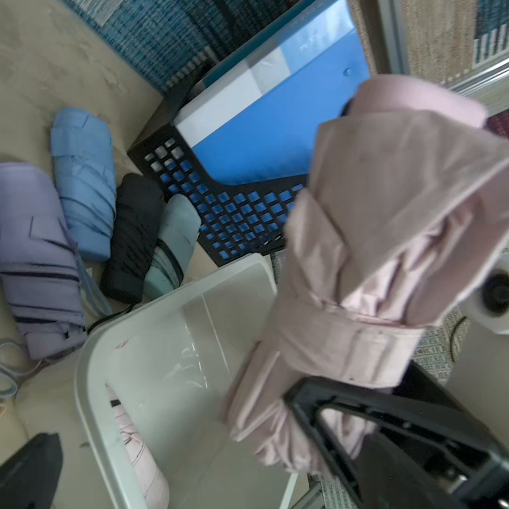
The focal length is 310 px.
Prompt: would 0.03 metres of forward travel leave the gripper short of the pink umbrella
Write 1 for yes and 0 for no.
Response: 1

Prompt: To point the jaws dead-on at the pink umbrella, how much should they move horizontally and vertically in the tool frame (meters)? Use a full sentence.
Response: The planar move that aligns the end effector with the pink umbrella is 0.066 metres to the right and 0.058 metres up.

